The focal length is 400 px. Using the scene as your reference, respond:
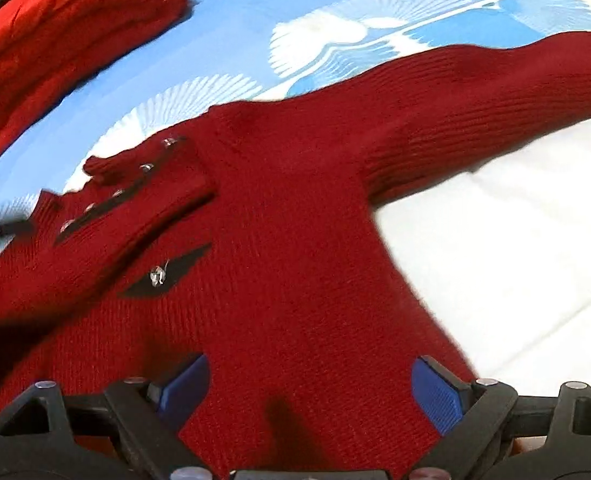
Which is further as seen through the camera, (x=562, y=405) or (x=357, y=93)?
(x=357, y=93)

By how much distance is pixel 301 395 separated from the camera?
0.20 meters

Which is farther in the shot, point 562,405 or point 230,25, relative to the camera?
point 230,25

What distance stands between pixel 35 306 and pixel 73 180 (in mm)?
223

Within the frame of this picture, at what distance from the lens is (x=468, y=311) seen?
205mm

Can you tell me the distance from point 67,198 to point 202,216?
0.22m

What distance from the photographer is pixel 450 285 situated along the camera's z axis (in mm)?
218

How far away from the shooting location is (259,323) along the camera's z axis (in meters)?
0.23

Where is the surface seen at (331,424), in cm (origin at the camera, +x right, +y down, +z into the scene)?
(1.7, 9.0, 18.5)

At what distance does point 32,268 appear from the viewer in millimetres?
344

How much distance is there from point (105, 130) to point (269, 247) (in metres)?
0.39

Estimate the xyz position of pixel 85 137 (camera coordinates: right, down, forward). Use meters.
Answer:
(-0.311, -0.156, 0.533)

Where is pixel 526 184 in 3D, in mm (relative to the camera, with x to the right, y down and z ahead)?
(153, -39, 238)

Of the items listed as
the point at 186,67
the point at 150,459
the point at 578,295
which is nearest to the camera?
the point at 150,459

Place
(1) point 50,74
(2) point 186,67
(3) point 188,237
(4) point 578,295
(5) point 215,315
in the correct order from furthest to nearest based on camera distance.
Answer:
(1) point 50,74 > (2) point 186,67 > (3) point 188,237 > (5) point 215,315 > (4) point 578,295

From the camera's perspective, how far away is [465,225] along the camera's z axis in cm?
23.7

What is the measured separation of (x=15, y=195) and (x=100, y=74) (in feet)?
1.05

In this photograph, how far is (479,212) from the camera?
23.8cm

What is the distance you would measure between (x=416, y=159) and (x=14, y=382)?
35.6cm

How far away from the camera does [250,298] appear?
245mm

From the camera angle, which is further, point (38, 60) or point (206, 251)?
point (38, 60)

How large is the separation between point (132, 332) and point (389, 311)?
0.17 m

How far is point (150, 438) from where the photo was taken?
67 mm
